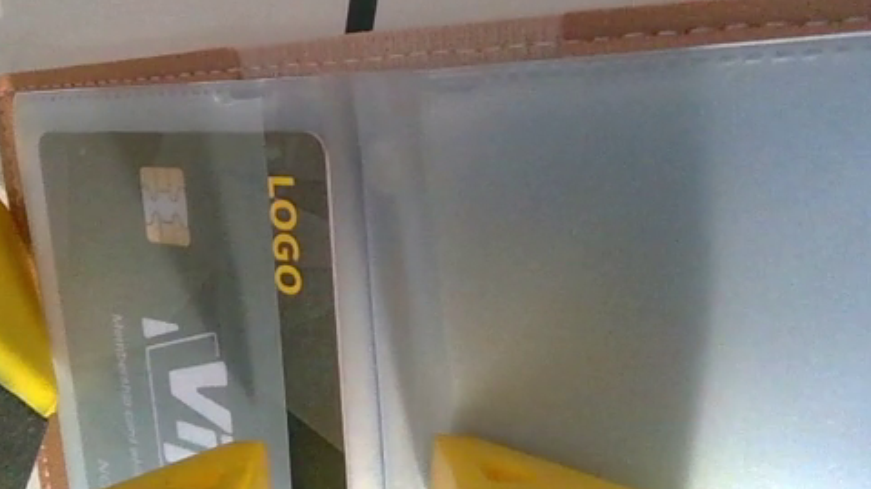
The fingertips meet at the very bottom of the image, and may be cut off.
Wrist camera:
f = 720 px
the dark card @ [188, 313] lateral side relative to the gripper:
Left
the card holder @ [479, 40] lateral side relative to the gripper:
Right
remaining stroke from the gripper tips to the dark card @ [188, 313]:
1.5 centimeters
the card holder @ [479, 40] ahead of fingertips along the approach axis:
1.3 centimeters
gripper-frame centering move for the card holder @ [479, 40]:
Right: 1.4 centimeters; up: 5.4 centimeters
